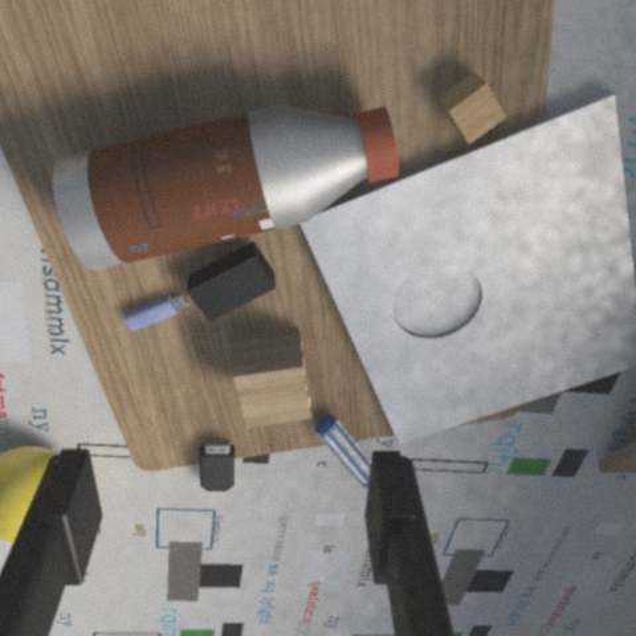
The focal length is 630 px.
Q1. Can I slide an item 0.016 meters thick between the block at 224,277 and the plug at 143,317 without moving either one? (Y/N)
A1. N

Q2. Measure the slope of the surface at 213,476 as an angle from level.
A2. approx. 0°

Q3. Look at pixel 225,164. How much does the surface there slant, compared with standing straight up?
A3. approx. 56°

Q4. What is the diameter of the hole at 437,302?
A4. approx. 0.050 meters

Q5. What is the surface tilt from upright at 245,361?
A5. approx. 0°

